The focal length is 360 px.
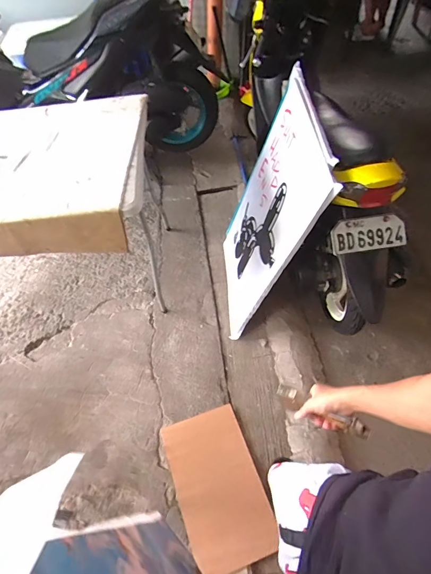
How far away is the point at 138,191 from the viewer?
3.879ft

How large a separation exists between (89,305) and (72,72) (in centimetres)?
122.3

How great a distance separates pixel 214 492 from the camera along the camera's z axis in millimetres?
1328

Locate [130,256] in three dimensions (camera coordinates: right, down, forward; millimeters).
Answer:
(-468, -169, 1997)

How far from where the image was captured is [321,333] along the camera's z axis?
1.642m

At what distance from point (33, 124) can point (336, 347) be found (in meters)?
1.597

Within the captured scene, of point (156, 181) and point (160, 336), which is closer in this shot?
point (160, 336)

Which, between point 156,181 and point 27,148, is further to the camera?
point 156,181

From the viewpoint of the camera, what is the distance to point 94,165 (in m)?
1.268

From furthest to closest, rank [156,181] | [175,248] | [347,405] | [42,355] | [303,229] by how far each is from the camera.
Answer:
[156,181] → [175,248] → [42,355] → [303,229] → [347,405]

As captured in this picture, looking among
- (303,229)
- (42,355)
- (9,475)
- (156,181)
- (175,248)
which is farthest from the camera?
(156,181)

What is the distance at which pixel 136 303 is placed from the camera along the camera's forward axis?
1842 millimetres

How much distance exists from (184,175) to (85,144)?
1.065m

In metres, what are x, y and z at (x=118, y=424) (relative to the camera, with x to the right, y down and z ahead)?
(-0.398, 0.564, 1.485)

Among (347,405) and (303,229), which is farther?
(303,229)

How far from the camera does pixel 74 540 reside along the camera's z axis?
462 millimetres

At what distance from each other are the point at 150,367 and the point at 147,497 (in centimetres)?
51.1

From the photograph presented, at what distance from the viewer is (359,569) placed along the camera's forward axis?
40.4 cm

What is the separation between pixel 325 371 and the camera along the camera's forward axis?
1.584 m

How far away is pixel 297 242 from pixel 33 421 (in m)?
1.291

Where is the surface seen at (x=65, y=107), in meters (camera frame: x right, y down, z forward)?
(-0.653, -0.780, 1.574)

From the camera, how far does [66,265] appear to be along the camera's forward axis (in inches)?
78.92

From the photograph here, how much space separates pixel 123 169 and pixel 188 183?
119.5 cm
